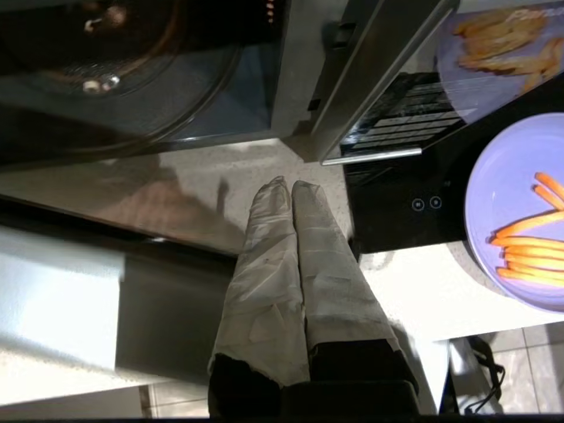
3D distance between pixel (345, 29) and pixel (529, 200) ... 0.332 m
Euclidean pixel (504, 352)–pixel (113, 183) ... 1.289 m
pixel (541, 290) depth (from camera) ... 0.406 m
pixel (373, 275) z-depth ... 0.411 m
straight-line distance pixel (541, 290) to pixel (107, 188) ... 0.462 m
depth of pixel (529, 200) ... 0.420 m
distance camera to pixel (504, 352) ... 1.229 m
